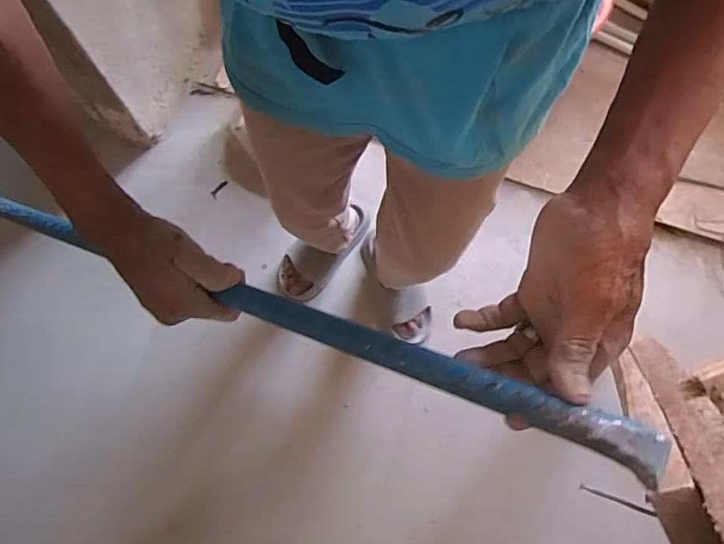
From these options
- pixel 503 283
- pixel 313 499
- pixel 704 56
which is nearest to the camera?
pixel 704 56

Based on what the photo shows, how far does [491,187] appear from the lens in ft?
1.892

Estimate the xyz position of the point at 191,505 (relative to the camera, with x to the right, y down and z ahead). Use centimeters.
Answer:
(-34.4, 47.2, 99.6)

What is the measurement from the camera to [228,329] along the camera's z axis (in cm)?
107.5

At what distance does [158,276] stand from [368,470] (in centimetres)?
82.4

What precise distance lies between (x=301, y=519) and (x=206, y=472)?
219 millimetres

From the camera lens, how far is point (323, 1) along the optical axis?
284 mm

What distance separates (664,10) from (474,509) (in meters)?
1.006

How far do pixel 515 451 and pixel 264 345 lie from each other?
1.990 ft

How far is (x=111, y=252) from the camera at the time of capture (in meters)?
0.386

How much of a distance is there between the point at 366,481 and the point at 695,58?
97.2 centimetres

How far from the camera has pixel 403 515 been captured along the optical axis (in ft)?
3.375

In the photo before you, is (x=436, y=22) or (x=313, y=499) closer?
(x=436, y=22)

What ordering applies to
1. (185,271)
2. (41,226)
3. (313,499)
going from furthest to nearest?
1. (313,499)
2. (41,226)
3. (185,271)

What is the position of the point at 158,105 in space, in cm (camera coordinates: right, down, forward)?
(-48.8, -39.8, 117.9)

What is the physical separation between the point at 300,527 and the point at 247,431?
0.223 m

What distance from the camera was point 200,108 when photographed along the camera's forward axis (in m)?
1.271

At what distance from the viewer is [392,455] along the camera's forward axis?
1080 mm

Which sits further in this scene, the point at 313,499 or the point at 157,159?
the point at 157,159

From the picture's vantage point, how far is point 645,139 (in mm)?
297

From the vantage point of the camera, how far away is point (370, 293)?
117.0 cm

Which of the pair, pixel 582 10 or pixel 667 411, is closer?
pixel 582 10

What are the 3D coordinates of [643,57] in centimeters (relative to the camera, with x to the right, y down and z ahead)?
(18.2, -13.9, 32.6)
